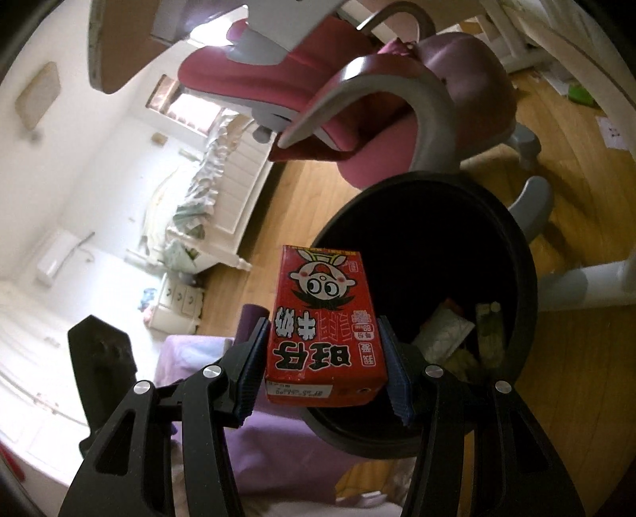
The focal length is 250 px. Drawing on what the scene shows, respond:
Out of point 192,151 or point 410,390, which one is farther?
point 192,151

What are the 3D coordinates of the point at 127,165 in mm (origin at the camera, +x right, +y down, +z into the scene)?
(-3070, -1596, 2802)

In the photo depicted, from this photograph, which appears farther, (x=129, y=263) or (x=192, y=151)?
(x=192, y=151)

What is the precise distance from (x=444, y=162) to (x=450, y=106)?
0.258 ft

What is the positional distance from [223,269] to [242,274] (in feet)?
2.08

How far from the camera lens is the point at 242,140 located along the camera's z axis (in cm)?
189.5

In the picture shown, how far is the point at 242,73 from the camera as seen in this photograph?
274 mm

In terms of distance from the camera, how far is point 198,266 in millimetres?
2348

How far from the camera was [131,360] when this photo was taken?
17.2 centimetres

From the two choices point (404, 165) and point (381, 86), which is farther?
point (404, 165)

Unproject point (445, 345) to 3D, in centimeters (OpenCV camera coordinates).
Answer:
(20.7, 13.2, 34.9)

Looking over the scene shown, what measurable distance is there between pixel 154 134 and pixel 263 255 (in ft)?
11.51

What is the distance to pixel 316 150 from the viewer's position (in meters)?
0.47

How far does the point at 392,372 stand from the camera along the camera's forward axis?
91mm

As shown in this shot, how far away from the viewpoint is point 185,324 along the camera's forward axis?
2.53m

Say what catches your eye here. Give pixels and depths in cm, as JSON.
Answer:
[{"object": "red milk carton", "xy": [324, 330], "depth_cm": 10.9}]

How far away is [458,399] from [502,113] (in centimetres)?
36.2

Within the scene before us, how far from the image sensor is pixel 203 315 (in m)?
2.60
